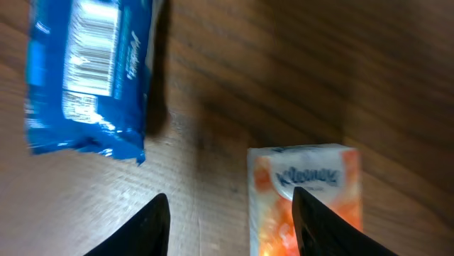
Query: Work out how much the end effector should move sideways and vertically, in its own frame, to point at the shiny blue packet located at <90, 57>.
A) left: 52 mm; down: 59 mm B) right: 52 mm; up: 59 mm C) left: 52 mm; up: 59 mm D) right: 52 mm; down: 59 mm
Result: C
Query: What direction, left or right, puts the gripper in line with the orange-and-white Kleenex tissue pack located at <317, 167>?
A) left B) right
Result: B
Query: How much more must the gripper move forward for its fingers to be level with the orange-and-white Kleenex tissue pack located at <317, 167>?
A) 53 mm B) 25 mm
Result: B
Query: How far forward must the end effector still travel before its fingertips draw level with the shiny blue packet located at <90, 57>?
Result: 20 mm.
